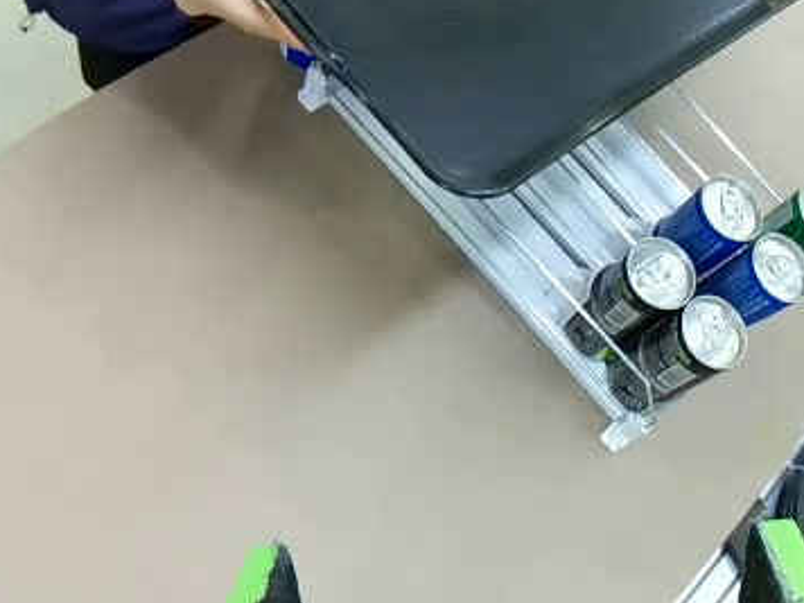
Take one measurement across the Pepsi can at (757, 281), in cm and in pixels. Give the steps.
Physical size ≈ 4.6 cm
Edge pixels: (738, 255), (778, 308)
Apparent size = √((778 - 738)² + (308 - 255)²) = 66 px
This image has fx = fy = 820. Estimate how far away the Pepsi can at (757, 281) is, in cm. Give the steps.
Distance = focal length · physical size / apparent size = 820 · 4.6 / 66 = 57.2 cm
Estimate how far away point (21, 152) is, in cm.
55.8
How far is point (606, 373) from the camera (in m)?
0.62
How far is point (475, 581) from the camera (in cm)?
55.3
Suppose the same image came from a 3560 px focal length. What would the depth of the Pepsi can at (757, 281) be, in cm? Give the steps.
Distance = focal length · physical size / apparent size = 3560 · 4.6 / 66 = 248.1 cm
